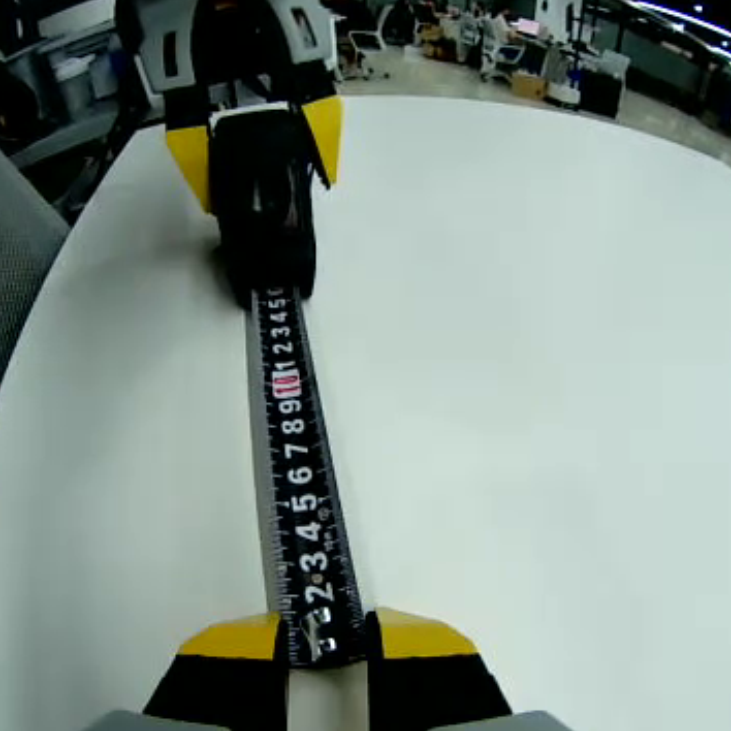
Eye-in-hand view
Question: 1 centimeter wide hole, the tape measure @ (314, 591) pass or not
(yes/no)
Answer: No

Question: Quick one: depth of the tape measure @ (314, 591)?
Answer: Roughly 0.119 meters

